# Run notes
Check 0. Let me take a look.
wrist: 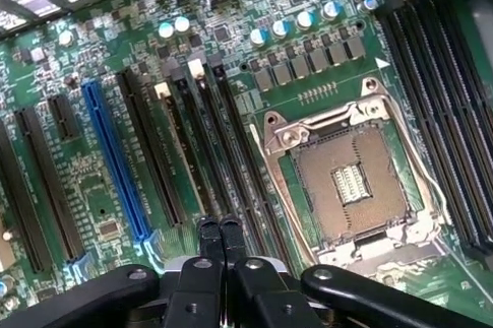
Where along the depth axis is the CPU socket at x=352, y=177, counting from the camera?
21.6 centimeters
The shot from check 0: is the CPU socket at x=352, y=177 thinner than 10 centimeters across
Yes
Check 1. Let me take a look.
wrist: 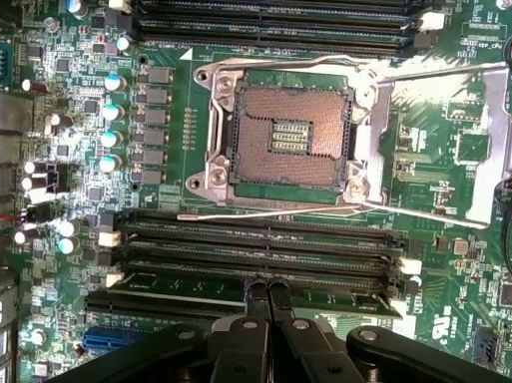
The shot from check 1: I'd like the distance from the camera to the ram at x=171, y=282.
19.4 centimeters
